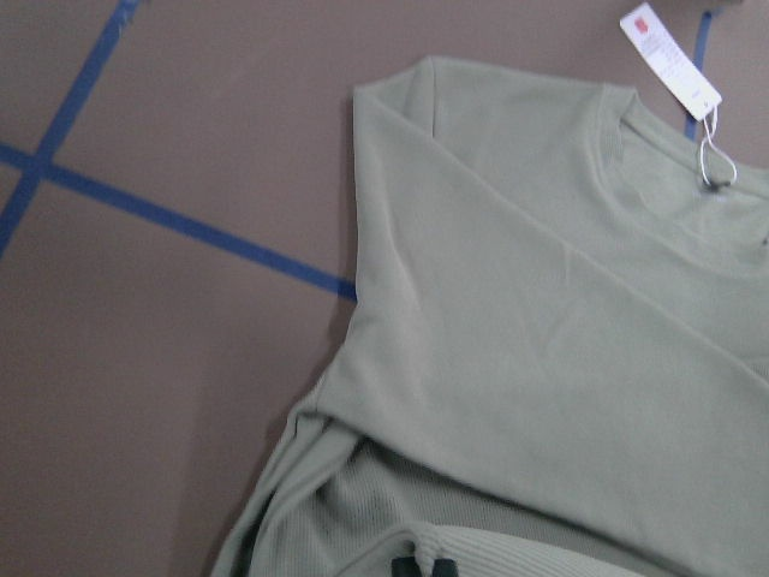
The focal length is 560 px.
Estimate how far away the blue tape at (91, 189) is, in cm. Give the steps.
Physical span ≈ 17.7 cm
Opposite edges: (47, 170), (355, 293)
Span in the image = √((355 - 47)² + (293 - 170)²) = 332 px
Distance = focal length × physical span / span in the image = 560 × 17.7 / 332 = 29.9 cm
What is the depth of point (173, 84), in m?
0.328
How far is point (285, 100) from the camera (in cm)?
34.8
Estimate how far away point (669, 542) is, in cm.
34.6
